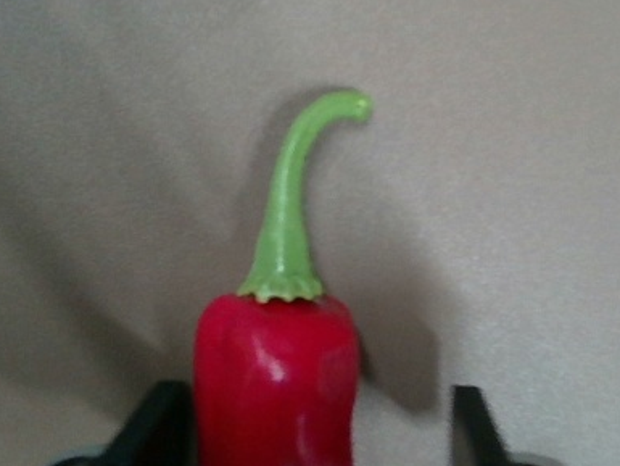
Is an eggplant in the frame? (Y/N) N
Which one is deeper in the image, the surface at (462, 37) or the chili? surface at (462, 37)
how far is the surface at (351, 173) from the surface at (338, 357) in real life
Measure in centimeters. 4.4
